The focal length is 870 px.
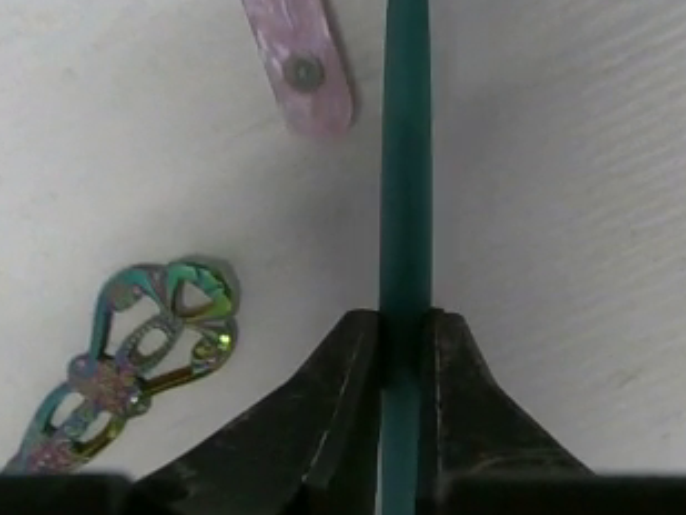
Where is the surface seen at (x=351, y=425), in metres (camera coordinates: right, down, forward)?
(0.001, 0.018, 0.095)

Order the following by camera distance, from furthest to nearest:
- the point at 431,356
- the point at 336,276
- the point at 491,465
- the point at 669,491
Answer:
the point at 336,276 → the point at 431,356 → the point at 491,465 → the point at 669,491

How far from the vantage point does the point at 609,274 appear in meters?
0.158

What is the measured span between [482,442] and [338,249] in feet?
0.250

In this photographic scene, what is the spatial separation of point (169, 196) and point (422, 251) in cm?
4.8

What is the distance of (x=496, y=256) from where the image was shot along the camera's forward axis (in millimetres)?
159

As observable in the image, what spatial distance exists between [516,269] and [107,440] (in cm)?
8.8

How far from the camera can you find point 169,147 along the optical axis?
155mm

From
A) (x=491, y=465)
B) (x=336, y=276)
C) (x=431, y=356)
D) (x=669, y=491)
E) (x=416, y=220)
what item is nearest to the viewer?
(x=669, y=491)

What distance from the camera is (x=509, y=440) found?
89 millimetres

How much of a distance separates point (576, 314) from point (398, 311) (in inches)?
1.59

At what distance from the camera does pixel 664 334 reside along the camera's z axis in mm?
162

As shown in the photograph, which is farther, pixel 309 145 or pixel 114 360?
pixel 114 360

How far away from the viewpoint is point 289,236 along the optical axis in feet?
0.525

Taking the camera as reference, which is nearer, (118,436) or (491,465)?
(491,465)

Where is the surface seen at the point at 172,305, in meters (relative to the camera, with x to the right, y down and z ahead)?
(-0.031, 0.009, 0.166)

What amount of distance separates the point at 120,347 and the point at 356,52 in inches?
2.84

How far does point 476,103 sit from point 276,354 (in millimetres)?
62

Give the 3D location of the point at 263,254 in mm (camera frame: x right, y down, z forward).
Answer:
(-14, -1, 162)

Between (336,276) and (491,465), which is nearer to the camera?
(491,465)

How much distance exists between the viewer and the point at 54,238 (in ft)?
0.537

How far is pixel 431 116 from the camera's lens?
149mm

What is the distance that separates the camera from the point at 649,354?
0.164 metres
